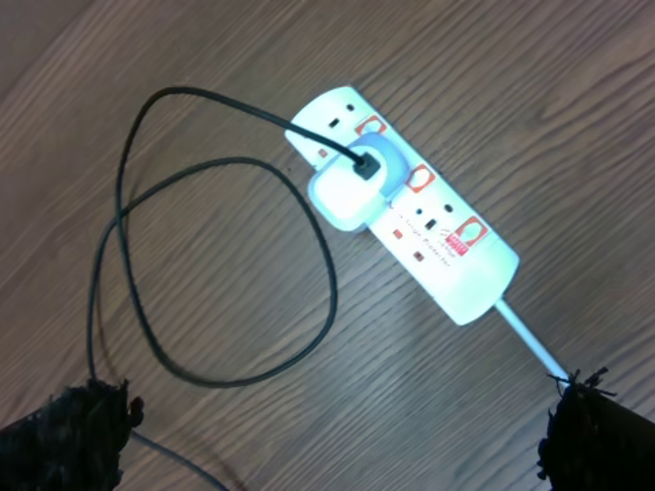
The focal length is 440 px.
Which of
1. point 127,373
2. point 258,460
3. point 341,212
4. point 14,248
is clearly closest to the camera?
point 341,212

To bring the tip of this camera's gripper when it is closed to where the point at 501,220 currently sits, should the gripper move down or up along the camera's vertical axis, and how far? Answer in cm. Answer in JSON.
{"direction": "up", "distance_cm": 5.4}

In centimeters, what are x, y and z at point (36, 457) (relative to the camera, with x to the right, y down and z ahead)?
(-4.4, 3.2, 6.9)

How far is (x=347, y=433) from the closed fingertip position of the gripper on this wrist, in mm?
284

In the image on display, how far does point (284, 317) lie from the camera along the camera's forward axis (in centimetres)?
37.3

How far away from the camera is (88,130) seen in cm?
43.7

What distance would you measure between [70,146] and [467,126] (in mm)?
375

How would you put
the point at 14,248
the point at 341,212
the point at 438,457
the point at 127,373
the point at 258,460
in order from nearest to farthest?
the point at 341,212, the point at 438,457, the point at 258,460, the point at 127,373, the point at 14,248

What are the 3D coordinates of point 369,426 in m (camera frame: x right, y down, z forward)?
(0.033, 0.143, 0.350)

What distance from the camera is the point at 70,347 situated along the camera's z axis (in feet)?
1.403

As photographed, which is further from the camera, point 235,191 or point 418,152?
point 235,191

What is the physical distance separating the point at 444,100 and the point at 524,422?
254 millimetres

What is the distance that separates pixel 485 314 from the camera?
331 millimetres

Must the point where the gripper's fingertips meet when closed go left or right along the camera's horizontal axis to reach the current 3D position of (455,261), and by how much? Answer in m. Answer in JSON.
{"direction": "right", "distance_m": 0.088}

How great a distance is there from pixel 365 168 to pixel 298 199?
9.3 cm

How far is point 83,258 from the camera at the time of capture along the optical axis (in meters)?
0.429

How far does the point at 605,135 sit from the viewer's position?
31.6 cm

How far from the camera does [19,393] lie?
0.439 meters

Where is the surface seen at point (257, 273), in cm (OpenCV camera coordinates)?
(-5.9, 2.4, 38.2)

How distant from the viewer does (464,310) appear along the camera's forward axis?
1.019ft

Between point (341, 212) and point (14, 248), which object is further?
point (14, 248)

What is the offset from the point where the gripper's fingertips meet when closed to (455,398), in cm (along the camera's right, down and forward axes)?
(9.4, 8.3, 23.9)

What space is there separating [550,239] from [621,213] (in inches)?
2.05

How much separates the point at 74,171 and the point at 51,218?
5.3 cm

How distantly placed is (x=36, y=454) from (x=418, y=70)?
356mm

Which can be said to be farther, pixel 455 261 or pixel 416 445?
pixel 416 445

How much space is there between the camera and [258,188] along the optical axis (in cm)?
38.6
